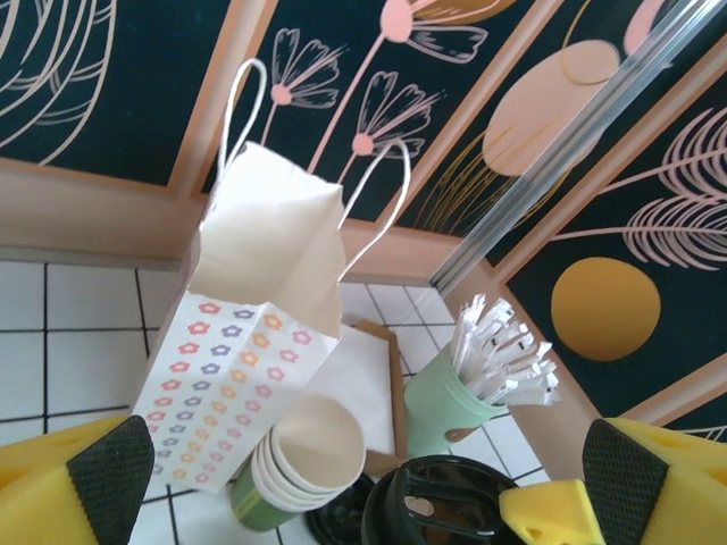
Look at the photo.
From the fingertips, the distance to the white paper bag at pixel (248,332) comes to 24 centimeters.
